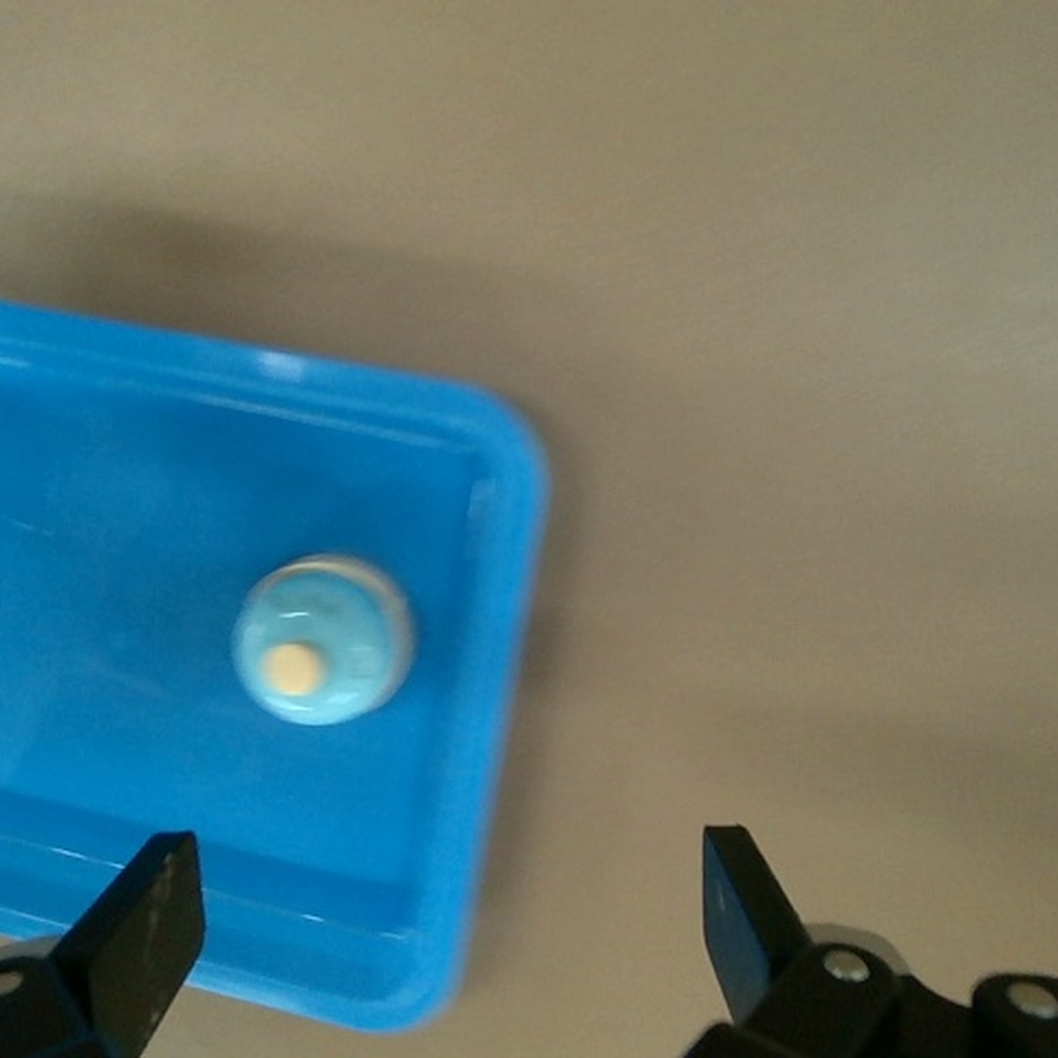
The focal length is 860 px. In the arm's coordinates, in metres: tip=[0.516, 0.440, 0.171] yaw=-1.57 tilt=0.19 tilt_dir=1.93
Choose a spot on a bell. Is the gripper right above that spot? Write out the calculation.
Bell: pixel (320, 640)
Where the gripper would land: (552, 607)
Offset right in the image ≈ -0.078 m
Offset up in the image ≈ -0.003 m
Image right, in the arm's axes = (cos(yaw), sin(yaw)) = (cos(-1.57), sin(-1.57)) = (0.001, -1.000)
Image up, in the arm's axes = (-sin(yaw), cos(yaw)) = (1.000, 0.001)
Move = offset right · image right + offset up · image up = -0.078 · (0.001, -1.000) + (-0.003) · (1.000, 0.001) = (-0.003, 0.078) m
Target = tip + move = (0.516, 0.440) + (-0.003, 0.078) = (0.513, 0.518) m
Distance to move = √((-0.003)² + 0.078²) = 0.078 m
Lined up (within 0.02 m)? 0.078 ≥ 0.02, so no
